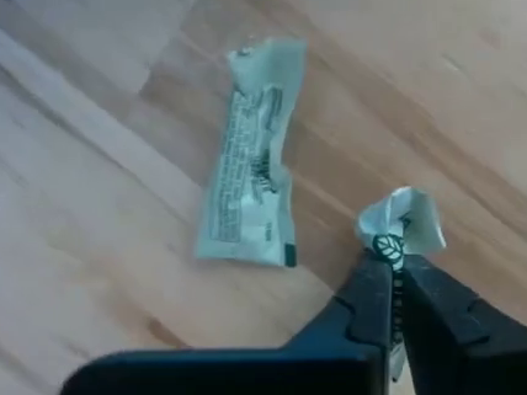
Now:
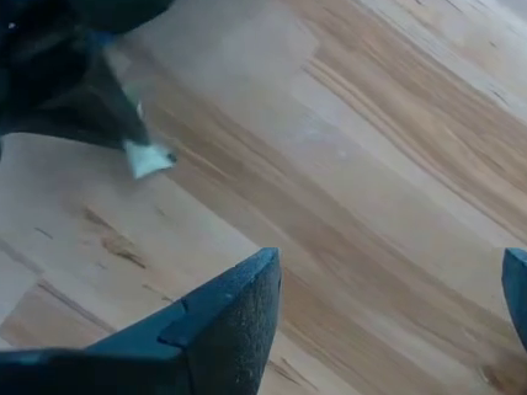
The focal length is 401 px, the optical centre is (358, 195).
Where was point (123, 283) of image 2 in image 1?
out of view
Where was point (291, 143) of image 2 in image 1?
out of view
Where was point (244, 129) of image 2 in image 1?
[463, 171]
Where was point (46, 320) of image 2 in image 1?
out of view
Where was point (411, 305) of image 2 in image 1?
out of view
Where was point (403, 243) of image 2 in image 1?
out of view
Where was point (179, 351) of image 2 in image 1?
on the gripper
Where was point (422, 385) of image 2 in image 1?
out of view
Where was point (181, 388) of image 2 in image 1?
on the gripper
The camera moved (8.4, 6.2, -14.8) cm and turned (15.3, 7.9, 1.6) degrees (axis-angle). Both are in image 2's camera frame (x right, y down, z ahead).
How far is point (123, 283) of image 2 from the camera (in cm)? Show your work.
Same point in image 1: out of view, so can't triangulate
Estimated depth: about 23.9 cm
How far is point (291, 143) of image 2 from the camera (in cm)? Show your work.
Same point in image 1: out of view, so can't triangulate
Estimated depth: about 25.1 cm
